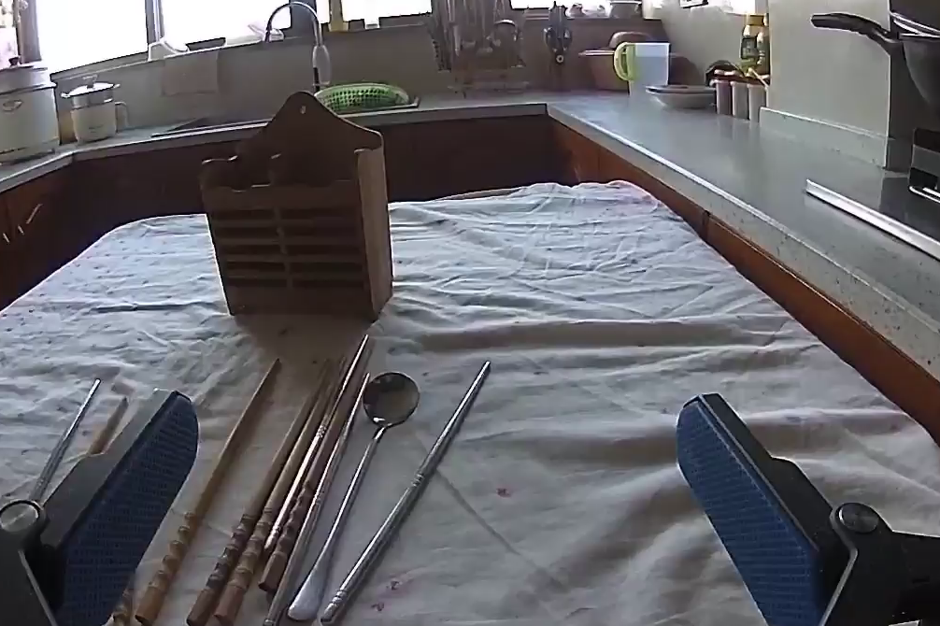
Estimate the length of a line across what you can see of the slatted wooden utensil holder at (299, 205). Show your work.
Actual size ≈ 18.9 cm
Edges: (287, 100), (302, 312)
Size in pixels = sqrt((302 - 287)^2 + (312 - 100)^2) = 213 px
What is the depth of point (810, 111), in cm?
79.5
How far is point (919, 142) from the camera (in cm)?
45.6
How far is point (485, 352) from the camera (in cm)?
40.5
